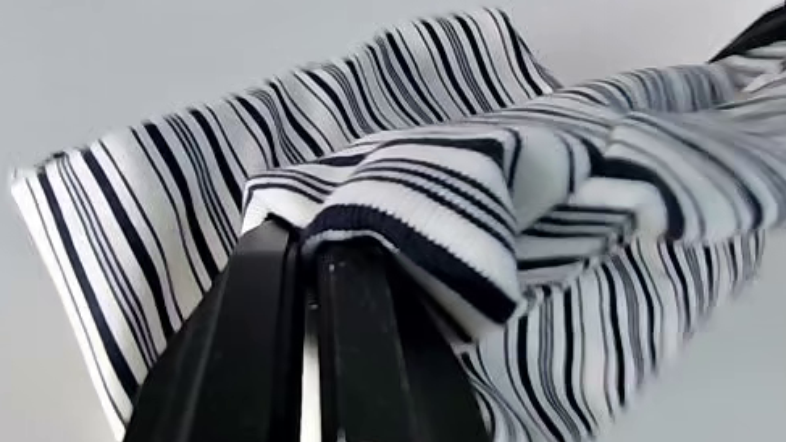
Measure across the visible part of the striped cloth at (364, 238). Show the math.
Actual size ≈ 29.6 cm
Edges: (16, 199), (746, 281)
Size in the image = sqrt((746 - 16)^2 + (281 - 199)^2) = 735 px
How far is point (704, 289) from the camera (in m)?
0.20
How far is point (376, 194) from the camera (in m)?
0.08
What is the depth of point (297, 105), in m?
0.19
